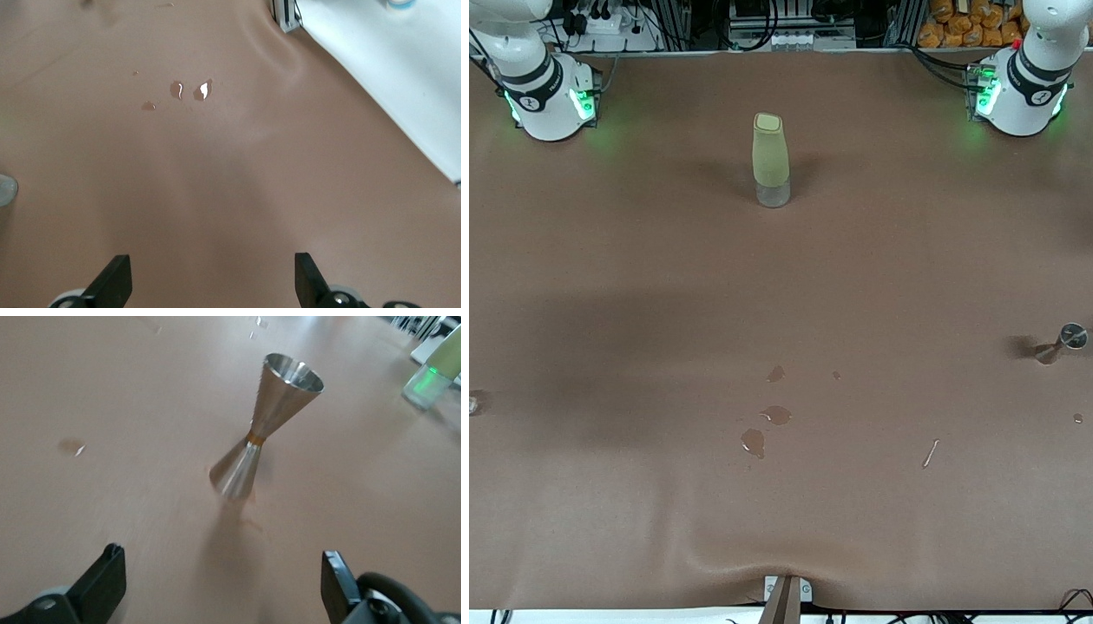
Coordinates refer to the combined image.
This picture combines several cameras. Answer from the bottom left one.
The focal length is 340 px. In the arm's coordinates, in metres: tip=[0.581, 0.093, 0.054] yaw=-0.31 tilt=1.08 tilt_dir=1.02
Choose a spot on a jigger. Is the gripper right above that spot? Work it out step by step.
Jigger: at (264, 432)
Going straight down, the gripper lands at: (188, 620)
Offset right in the image ≈ 0.026 m
Offset up in the image ≈ 0.121 m
Image right, in the arm's axes = (cos(yaw), sin(yaw)) = (cos(-0.31), sin(-0.31)) = (0.952, -0.305)
Image up, in the arm's axes = (-sin(yaw), cos(yaw)) = (0.305, 0.952)
Move = offset right × image right + offset up × image up = 0.026 × (0.952, -0.305) + 0.121 × (0.305, 0.952) = (0.062, 0.107) m
Goal = tip + move = (0.581, 0.093) + (0.062, 0.107) = (0.643, 0.200) m
Distance to move = √(0.062² + 0.107²) = 0.124 m
Lined up (within 0.02 m)? 0.124 ≥ 0.02, so no
